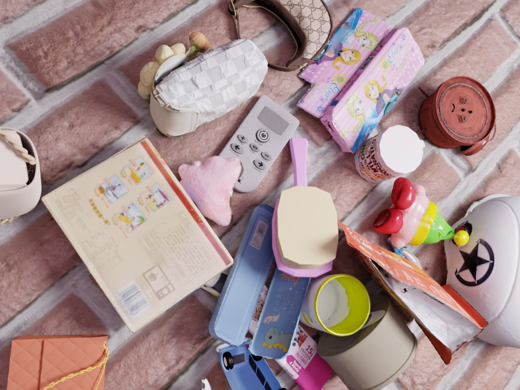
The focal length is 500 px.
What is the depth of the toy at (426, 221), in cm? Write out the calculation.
Edges: (396, 179), (461, 246)
Real size ≈ 15.0 cm
Size in the image = sqrt((461 - 396)^2 + (246 - 179)^2) = 93 px
Depth = focal length * real size / size in the image = 500 * 15.0 / 93 = 80.6 cm
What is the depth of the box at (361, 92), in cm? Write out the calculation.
Edges: (320, 120), (409, 31)
Real size ≈ 20.7 cm
Size in the image = sqrt((409 - 320)^2 + (120 - 31)^2) = 126 px
Depth = focal length * real size / size in the image = 500 * 20.7 / 126 = 82.1 cm
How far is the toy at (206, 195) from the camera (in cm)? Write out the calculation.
Edges: (217, 155), (217, 225)
Real size ≈ 9.9 cm
Size in the image = 225 - 155 = 70 px
Depth = focal length * real size / size in the image = 500 * 9.9 / 70 = 70.7 cm
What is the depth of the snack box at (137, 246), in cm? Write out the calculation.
Edges: (91, 167), (183, 299)
Real size ≈ 21.1 cm
Size in the image = sqrt((183 - 91)^2 + (299 - 167)^2) = 161 px
Depth = focal length * real size / size in the image = 500 * 21.1 / 161 = 65.5 cm
